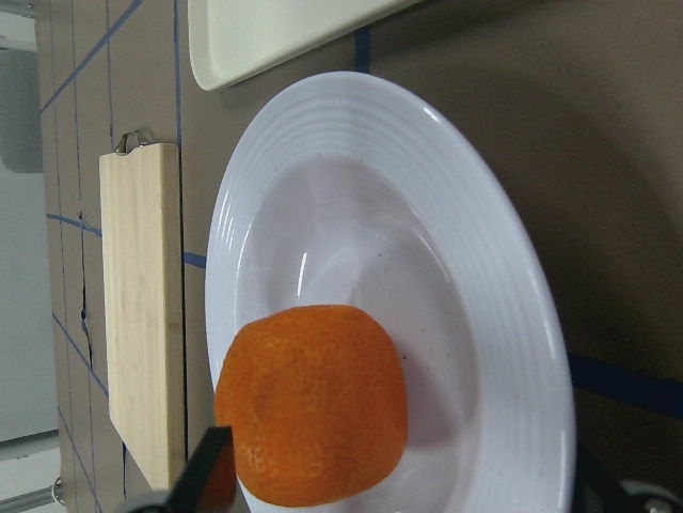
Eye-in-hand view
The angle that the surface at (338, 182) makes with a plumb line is 59°.
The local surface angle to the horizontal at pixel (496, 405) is 6°.
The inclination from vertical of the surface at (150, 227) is 89°.
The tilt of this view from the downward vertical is 54°.
